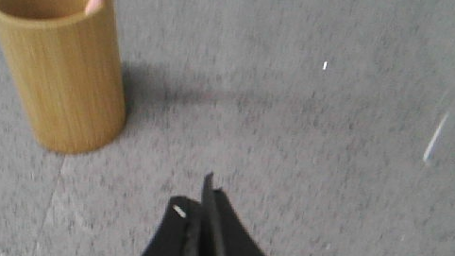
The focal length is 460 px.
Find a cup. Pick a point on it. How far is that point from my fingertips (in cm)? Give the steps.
Where the fingertips would meet: pixel (202, 230), depth ≈ 11.7 cm
Cup: pixel (62, 56), depth ≈ 30.8 cm
Ahead = object depth - fingertip depth = 30.8 - 11.7 = 19.1 cm
Right of the fingertips ≈ -8.7 cm
Down from the fingertips ≈ -6.2 cm
Distance = √(ahead² + right² + down²) = √(19.1² + (-8.7)² + (-6.2)²) = 21.9 cm
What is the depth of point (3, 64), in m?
0.455
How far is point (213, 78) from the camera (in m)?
0.442
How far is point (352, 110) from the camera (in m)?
0.414
